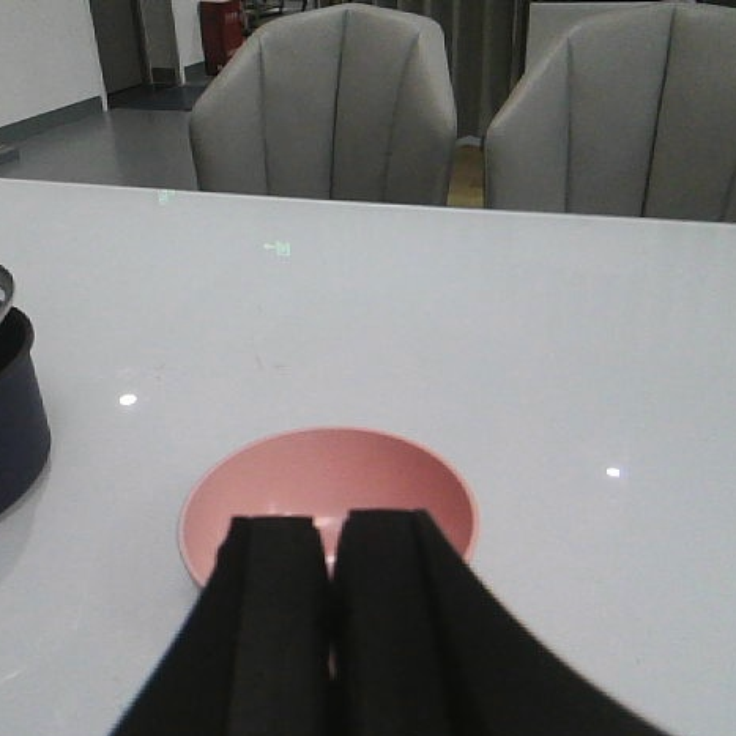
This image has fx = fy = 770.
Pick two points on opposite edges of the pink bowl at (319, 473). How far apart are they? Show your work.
Actual size ≈ 13.3 cm
Edges: (181, 513), (467, 486)
Apparent size = sqrt((467 - 181)^2 + (513 - 486)^2) = 287 px
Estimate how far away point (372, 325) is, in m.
0.64
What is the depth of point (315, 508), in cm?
41.3
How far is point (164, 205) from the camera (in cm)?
95.2
